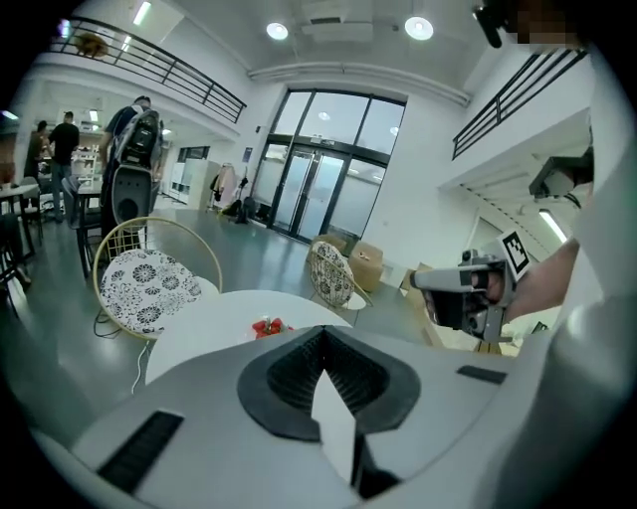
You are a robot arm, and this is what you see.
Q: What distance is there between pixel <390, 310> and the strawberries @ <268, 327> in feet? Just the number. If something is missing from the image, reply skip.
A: 7.3
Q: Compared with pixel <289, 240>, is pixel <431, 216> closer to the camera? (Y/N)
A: Y
